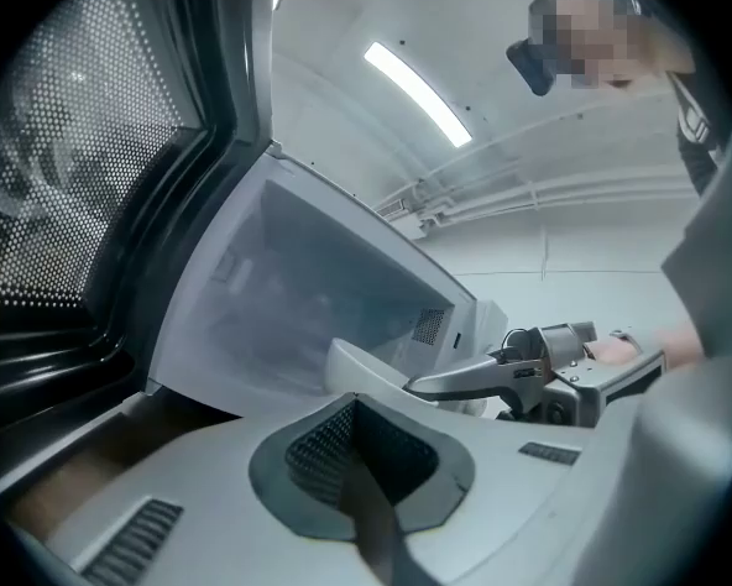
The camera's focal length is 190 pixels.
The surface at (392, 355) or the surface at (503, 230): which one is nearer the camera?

the surface at (392, 355)

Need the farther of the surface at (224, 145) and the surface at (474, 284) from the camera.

the surface at (474, 284)

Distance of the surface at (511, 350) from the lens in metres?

about 0.14 m

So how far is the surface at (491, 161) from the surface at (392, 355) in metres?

about 2.94 m

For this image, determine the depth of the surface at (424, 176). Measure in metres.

about 2.27 m

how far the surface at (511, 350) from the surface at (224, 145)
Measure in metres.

about 0.27 m

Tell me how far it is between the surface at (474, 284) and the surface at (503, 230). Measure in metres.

about 0.88 m

